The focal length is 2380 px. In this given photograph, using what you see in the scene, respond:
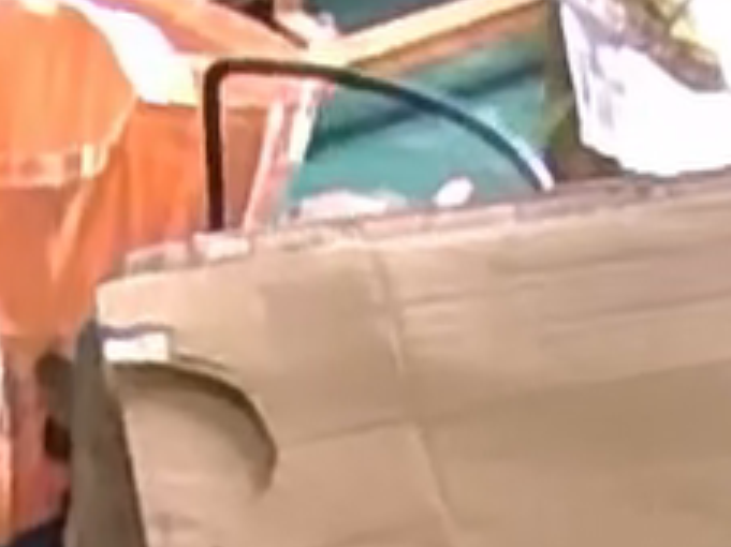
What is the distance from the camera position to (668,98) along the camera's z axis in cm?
197.5

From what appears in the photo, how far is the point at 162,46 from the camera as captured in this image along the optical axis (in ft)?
5.933

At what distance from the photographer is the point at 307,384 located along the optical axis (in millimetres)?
1057

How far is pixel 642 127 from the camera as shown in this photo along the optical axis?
1.963 meters

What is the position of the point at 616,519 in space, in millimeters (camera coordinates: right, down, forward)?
(101, 99, 953)

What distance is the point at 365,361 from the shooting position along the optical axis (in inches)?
41.58

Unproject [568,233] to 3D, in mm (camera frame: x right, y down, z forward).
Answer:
(95, -19, 1116)

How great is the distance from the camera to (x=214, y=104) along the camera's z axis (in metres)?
1.590

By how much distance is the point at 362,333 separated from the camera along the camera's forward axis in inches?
42.09

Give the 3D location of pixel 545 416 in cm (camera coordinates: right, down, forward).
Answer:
(7.7, 6.1, 101.2)

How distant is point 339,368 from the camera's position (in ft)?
3.481

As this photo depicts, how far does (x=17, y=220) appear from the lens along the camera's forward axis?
58.51 inches
